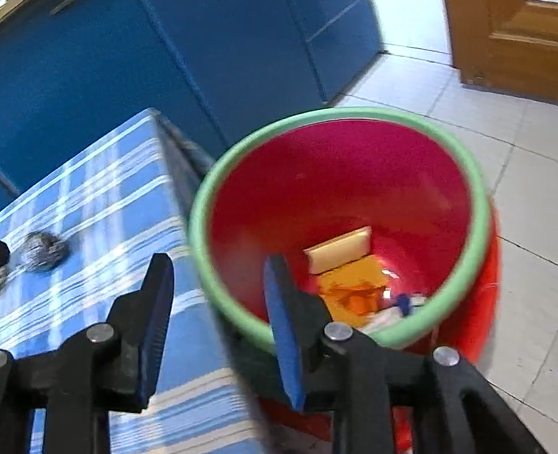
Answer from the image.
**Question:** What depth does the camera see the point at x=162, y=27 at? Answer in cm. Roughly is fine. Tell me briefly.
**Answer:** Maybe 66 cm.

**Question:** What's the z-distance of the point at x=236, y=332 from the camera? Answer in cm. Roughly is fine. Tell me briefly.
**Answer:** I'd estimate 27 cm.

**Question:** Need the camera-distance difference: the point at x=378, y=264 minus the point at x=169, y=423. Answer in cm. Roughly is fine. Tell me briefly.
**Answer:** Around 30 cm, I think.

**Question:** what is distance of the point at x=266, y=249 to the camera
Answer in cm. Roughly is fine. Tell me briefly.
**Answer:** Depth: 43 cm.

**Question:** From where this photo was taken, how far away is the point at x=418, y=90? Answer in cm. Roughly is fine. Tell me briefly.
**Answer:** Roughly 110 cm from the viewpoint.

**Question:** how far away is the point at x=280, y=160 from the camera in this shot
Answer in cm. Roughly is fine. Tell me briefly.
**Answer:** I'd estimate 38 cm.

**Question:** Measure how far the point at x=280, y=160 and the point at x=266, y=249 are from each other. Answer in cm. Roughly is fine. Tell me briefly.
**Answer:** ~11 cm

**Question:** How far is the point at x=378, y=264 from the point at x=418, y=90? Answer in cm. Roughly is fine. Tell me briefly.
**Answer:** 85 cm or so.

